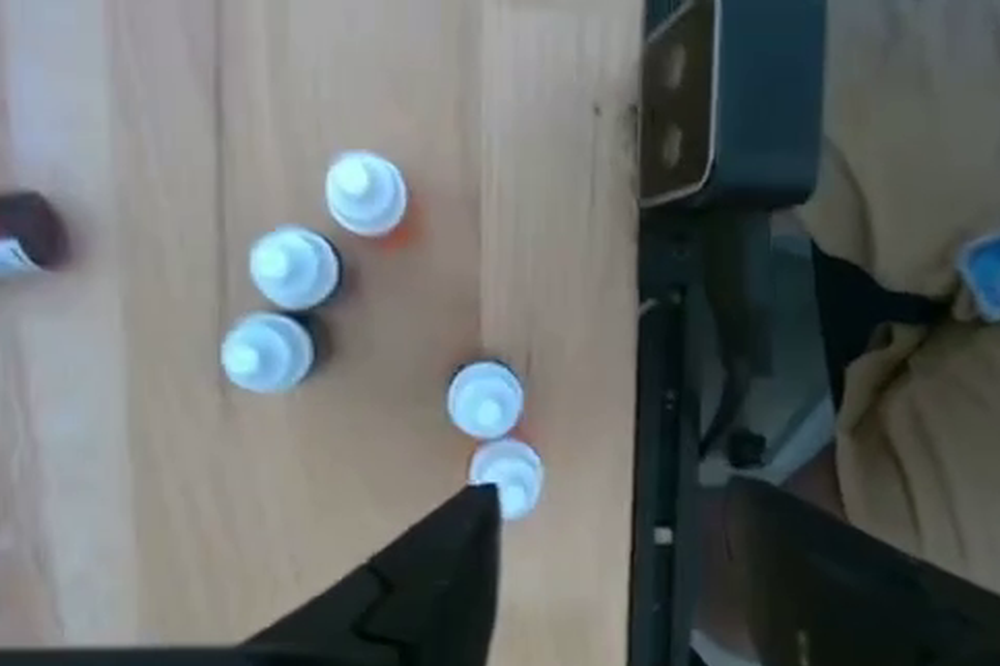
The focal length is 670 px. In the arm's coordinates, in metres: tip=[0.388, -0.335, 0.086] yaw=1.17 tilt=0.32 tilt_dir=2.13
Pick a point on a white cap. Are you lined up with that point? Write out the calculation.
White cap: pixel (363, 185)
Spot straight below the gripper: (527, 421)
Gap right in the picture: about -0.040 m
Gap up in the picture: about 0.057 m
Picture right, in the arm's axes = (cos(yaw), sin(yaw)) = (cos(1.17), sin(1.17)) = (0.390, 0.921)
Picture up, in the arm's axes = (-sin(yaw), cos(yaw)) = (-0.921, 0.390)
Move = gap right * picture right + gap up * picture up = -0.040 * (0.390, 0.921) + 0.057 * (-0.921, 0.390) = (-0.068, -0.015) m
New position = tip + move = (0.388, -0.335) + (-0.068, -0.015) = (0.320, -0.350) m
Length of the move = sqrt((-0.068)^2 + (-0.015)^2) = 0.070 m
Lined up (within 0.02 m)? 0.070 >= 0.02, so no
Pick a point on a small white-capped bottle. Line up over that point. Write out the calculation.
Small white-capped bottle: pixel (266, 352)
Spot straight below the gripper: (527, 421)
Gap right in the picture: about -0.061 m
Gap up in the picture: about 0.022 m
Picture right, in the arm's axes = (cos(yaw), sin(yaw)) = (cos(1.17), sin(1.17)) = (0.390, 0.921)
Picture up, in the arm's axes = (-sin(yaw), cos(yaw)) = (-0.921, 0.390)
Move = gap right * picture right + gap up * picture up = -0.061 * (0.390, 0.921) + 0.022 * (-0.921, 0.390) = (-0.044, -0.048) m
New position = tip + move = (0.388, -0.335) + (-0.044, -0.048) = (0.344, -0.383) m
Length of the move = sqrt((-0.044)^2 + (-0.048)^2) = 0.065 m
Lined up to begin with (within 0.02 m)? 0.065 >= 0.02, so no
